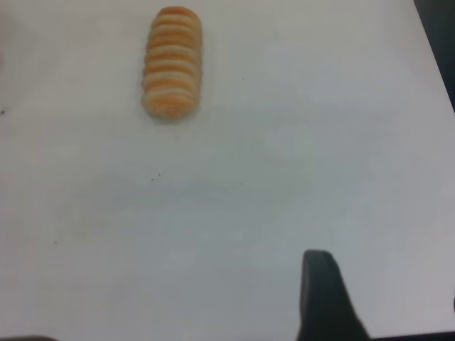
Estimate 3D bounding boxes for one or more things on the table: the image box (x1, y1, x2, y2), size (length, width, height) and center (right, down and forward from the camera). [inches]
1. brown bread loaf: [142, 7, 202, 119]; [5.3, 2.5, 1.9]; [-2.4, -4.7, 19.8] in

